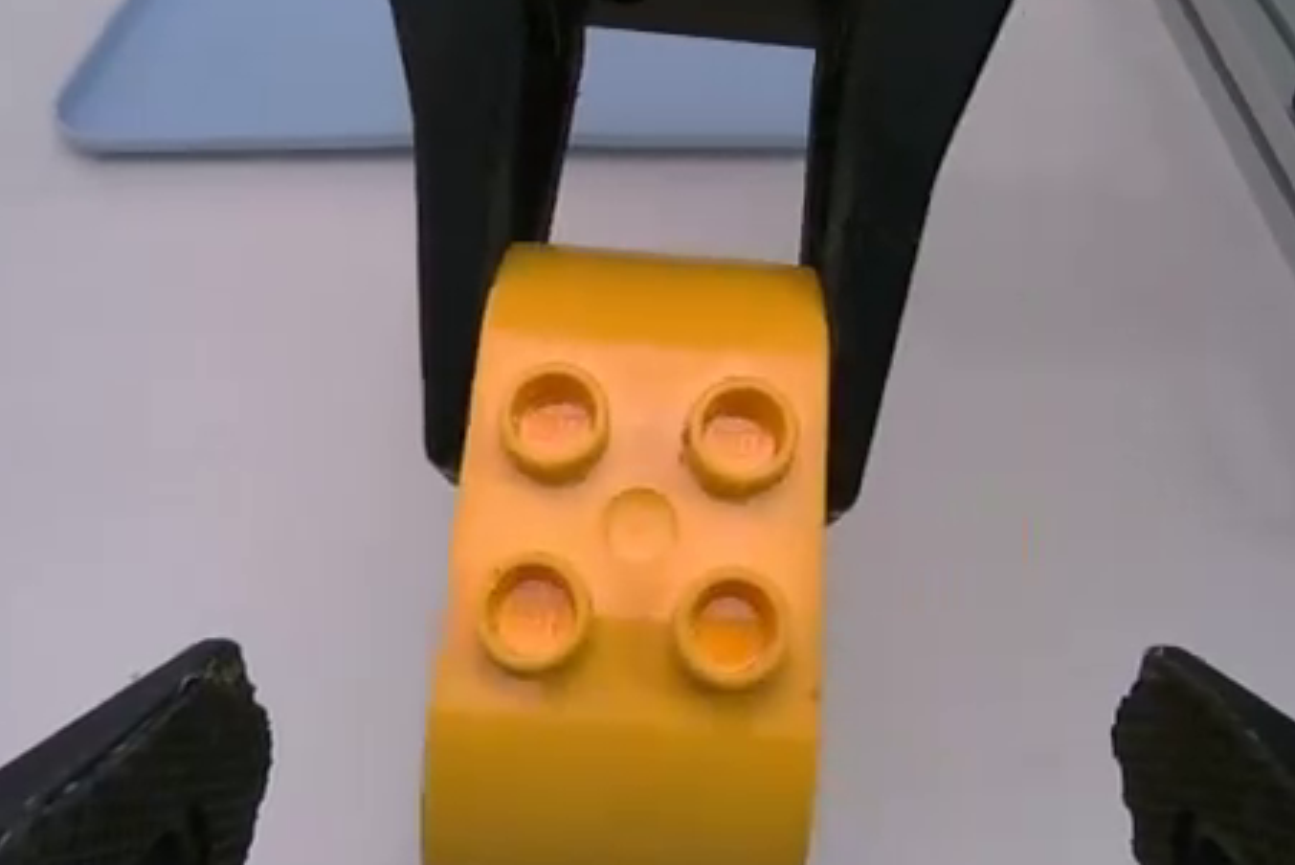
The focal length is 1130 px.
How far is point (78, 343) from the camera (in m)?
0.419
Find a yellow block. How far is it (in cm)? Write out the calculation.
Pixel: (627, 688)
Opposite edges: (452, 571), (818, 601)
Apparent size = √((818 − 452)² + (601 − 571)²) = 367 px
Physical size ≈ 3.0 cm
Distance = focal length × physical size ÷ apparent size = 1130 × 3.0 ÷ 367 = 9.2 cm
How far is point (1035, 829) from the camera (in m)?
0.291
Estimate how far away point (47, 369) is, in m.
0.411
